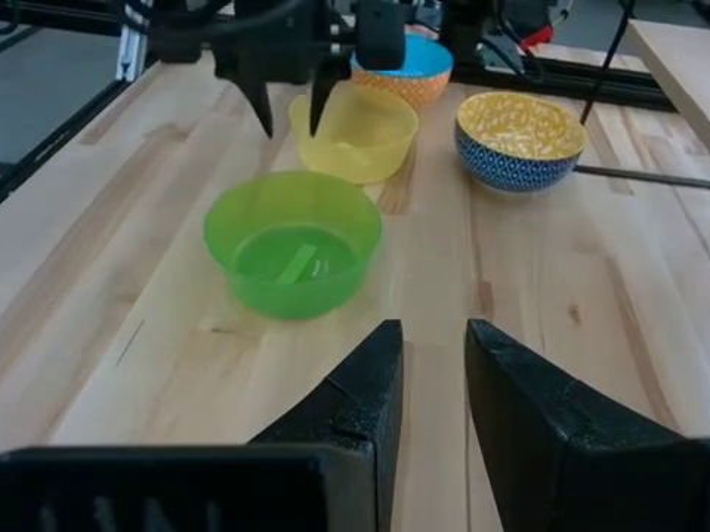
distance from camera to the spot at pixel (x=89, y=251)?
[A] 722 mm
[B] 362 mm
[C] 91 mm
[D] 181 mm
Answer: B
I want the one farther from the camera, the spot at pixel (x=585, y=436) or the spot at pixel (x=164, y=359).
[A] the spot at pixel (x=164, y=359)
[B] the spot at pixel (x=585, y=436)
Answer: A
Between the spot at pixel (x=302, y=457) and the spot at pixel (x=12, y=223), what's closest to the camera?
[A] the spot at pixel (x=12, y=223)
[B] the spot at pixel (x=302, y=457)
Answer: B
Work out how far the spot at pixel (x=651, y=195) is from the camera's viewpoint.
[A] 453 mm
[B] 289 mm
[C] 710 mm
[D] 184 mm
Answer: A
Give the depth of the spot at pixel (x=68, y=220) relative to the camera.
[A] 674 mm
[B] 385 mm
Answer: B
